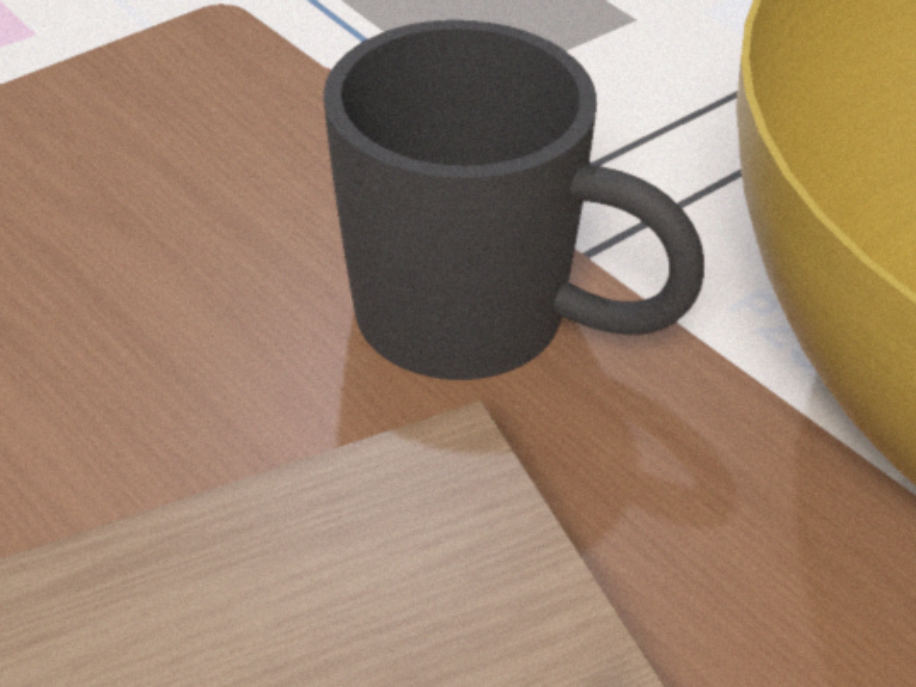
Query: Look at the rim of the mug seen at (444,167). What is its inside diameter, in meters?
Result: 0.065
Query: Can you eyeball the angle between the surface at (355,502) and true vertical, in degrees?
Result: 90
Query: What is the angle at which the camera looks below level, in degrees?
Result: 44
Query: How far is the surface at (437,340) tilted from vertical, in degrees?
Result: 4
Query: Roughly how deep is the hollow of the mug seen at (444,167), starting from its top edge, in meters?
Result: 0.073
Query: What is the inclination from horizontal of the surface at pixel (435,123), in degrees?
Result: 87
